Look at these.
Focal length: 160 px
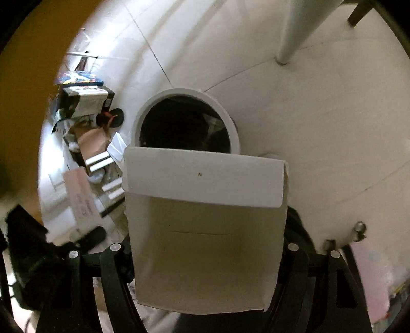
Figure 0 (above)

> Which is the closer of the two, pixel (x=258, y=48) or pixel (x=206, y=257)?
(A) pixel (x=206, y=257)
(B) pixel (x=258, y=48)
(A) pixel (x=206, y=257)
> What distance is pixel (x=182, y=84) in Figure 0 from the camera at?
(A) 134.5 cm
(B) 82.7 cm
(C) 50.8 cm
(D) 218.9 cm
(C) 50.8 cm
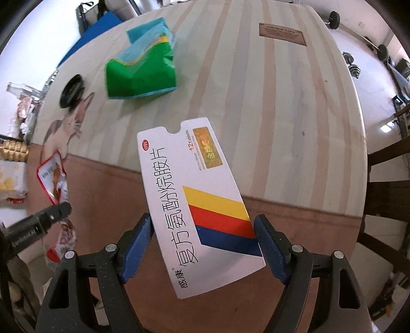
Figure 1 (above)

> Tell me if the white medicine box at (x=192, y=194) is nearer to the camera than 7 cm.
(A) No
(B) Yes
(A) No
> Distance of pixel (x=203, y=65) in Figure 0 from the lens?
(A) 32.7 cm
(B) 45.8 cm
(B) 45.8 cm
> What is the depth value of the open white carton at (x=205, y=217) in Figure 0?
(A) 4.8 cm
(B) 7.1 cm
(B) 7.1 cm
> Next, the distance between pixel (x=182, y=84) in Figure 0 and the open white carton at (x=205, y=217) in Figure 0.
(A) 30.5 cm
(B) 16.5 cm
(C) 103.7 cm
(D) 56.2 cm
(D) 56.2 cm
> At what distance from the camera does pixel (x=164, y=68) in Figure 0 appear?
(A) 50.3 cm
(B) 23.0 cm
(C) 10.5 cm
(A) 50.3 cm
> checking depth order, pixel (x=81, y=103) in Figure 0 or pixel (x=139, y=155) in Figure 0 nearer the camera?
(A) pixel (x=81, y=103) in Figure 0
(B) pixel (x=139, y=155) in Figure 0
(B) pixel (x=139, y=155) in Figure 0
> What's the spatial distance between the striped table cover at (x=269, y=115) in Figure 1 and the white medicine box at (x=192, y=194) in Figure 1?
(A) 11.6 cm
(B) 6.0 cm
(A) 11.6 cm
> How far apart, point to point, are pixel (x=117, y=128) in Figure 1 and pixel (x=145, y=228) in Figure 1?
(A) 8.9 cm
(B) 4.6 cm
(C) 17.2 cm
(C) 17.2 cm
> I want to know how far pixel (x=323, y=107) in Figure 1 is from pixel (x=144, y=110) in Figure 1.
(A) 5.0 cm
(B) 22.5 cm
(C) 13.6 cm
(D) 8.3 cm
(B) 22.5 cm
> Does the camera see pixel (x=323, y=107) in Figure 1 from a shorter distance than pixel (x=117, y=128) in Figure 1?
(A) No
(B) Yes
(B) Yes
